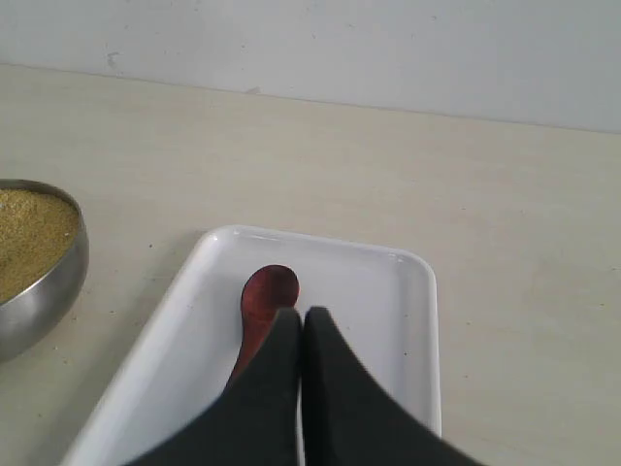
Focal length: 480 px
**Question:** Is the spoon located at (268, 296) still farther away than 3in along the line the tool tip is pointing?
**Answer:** Yes

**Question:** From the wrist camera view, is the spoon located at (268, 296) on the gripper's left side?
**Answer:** Yes

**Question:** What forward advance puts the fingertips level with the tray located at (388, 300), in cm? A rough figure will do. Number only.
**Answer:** 23

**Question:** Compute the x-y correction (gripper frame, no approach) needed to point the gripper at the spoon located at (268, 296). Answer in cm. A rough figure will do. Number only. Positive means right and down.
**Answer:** [-3, 11]

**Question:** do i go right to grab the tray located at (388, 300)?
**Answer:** Yes

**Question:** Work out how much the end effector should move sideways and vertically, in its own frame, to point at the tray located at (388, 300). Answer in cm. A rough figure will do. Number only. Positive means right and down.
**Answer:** [7, 13]

